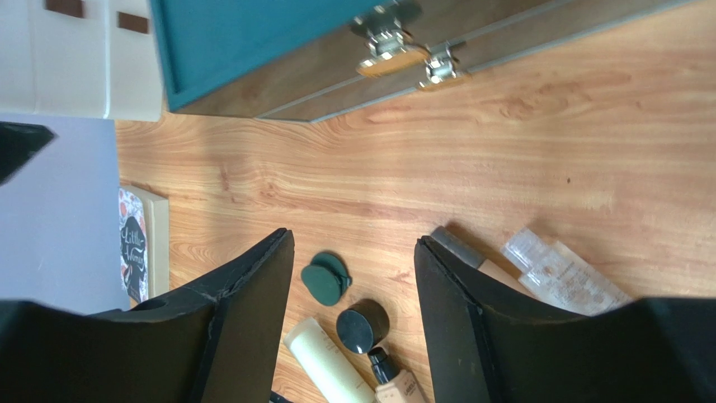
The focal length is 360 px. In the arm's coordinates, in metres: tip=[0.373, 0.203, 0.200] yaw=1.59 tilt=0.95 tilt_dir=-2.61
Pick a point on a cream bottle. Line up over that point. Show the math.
Cream bottle: at (334, 375)
Going straight down, the gripper lands at: (480, 202)
Offset right in the image ≈ -0.137 m
Offset up in the image ≈ -0.184 m
Image right, in the arm's axes = (cos(yaw), sin(yaw)) = (cos(1.59), sin(1.59)) = (-0.019, 1.000)
Image up, in the arm's axes = (-sin(yaw), cos(yaw)) = (-1.000, -0.019)
Move = offset right × image right + offset up × image up = -0.137 × (-0.019, 1.000) + (-0.184) × (-1.000, -0.019) = (0.187, -0.134) m
Target = tip + move = (0.373, 0.203) + (0.187, -0.134) = (0.560, 0.069) m
Distance to move = √(0.187² + (-0.134)²) = 0.230 m
Lined up before the move (within 0.02 m)? 0.230 ≥ 0.02, so no
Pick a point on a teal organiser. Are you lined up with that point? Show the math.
Teal organiser: at (222, 37)
Going straight down, the gripper lands at: (480, 202)
Offset right in the image ≈ -0.114 m
Offset up in the image ≈ 0.112 m
Image right, in the arm's axes = (cos(yaw), sin(yaw)) = (cos(1.59), sin(1.59)) = (-0.019, 1.000)
Image up, in the arm's axes = (-sin(yaw), cos(yaw)) = (-1.000, -0.019)
Move = offset right × image right + offset up × image up = -0.114 × (-0.019, 1.000) + 0.112 × (-1.000, -0.019) = (-0.110, -0.116) m
Target = tip + move = (0.373, 0.203) + (-0.110, -0.116) = (0.263, 0.087) m
Distance to move = √((-0.110)² + (-0.116)²) = 0.160 m
Lined up (within 0.02 m)? 0.160 ≥ 0.02, so no
